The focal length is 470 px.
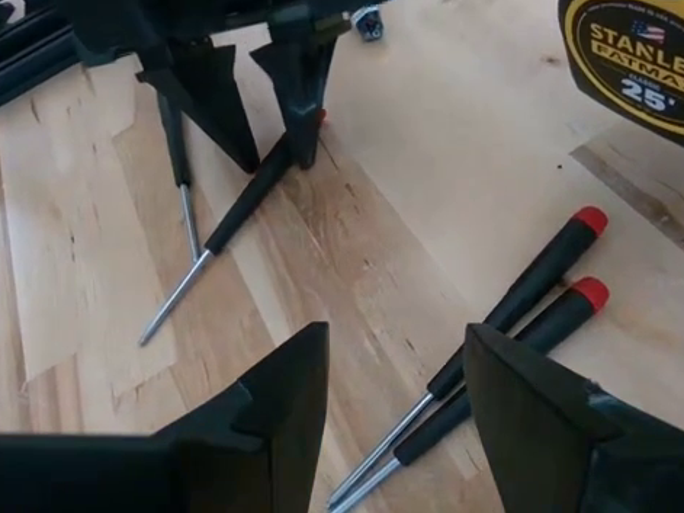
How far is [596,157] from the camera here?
23.3cm

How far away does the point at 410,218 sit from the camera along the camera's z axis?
0.806 ft

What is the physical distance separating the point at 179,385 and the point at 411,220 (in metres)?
0.145

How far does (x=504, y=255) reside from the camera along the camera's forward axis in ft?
0.728

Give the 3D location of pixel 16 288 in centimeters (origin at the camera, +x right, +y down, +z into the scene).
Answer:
(-20.5, 2.0, 29.8)

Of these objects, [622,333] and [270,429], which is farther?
[622,333]

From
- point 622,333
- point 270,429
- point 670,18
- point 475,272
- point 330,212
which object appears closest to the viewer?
point 270,429

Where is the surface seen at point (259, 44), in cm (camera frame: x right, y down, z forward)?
(-6.2, -15.9, 35.2)

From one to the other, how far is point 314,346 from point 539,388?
0.130ft

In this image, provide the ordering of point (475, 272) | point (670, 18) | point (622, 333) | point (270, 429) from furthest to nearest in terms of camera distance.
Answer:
point (475, 272)
point (622, 333)
point (670, 18)
point (270, 429)

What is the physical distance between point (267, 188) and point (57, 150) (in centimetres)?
19.4

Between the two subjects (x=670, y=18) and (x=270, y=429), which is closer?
(x=270, y=429)

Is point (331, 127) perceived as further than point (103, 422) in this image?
Yes

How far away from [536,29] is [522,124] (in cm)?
7.7

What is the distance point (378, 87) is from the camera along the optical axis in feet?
0.976

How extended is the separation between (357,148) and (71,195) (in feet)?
0.667

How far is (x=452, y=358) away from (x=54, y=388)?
21.1 centimetres

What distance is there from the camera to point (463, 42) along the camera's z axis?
296mm

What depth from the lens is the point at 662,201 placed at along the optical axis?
213mm

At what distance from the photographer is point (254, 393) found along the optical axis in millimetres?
69

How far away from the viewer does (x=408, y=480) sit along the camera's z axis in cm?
18.8

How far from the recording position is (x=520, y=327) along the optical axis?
7.98 inches

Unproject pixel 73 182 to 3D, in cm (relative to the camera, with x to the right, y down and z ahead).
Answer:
(-18.9, -5.2, 33.3)
